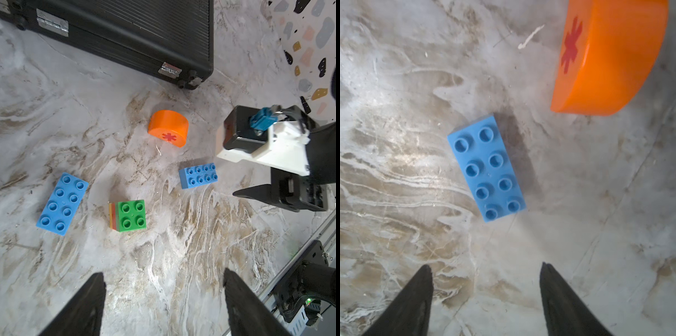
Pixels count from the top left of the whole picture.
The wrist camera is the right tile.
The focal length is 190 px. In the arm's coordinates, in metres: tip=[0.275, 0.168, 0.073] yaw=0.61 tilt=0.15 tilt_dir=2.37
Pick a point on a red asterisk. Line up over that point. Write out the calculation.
Red asterisk: pixel (571, 45)
Spot straight below the gripper: (490, 226)
Offset right in the image ~ 0.041 m
Offset up in the image ~ 0.104 m
Image right, in the arm's axes = (cos(yaw), sin(yaw)) = (cos(0.61), sin(0.61)) = (0.820, 0.573)
Image up, in the arm's axes = (-sin(yaw), cos(yaw)) = (-0.573, 0.820)
Move = offset right * image right + offset up * image up = 0.041 * (0.820, 0.573) + 0.104 * (-0.573, 0.820) = (-0.026, 0.109) m
Target = tip + move = (0.275, 0.168) + (-0.026, 0.109) = (0.249, 0.277) m
Distance to move = sqrt((-0.026)**2 + 0.109**2) = 0.112 m
Lined up already (within 0.02 m)? 0.112 >= 0.02, so no
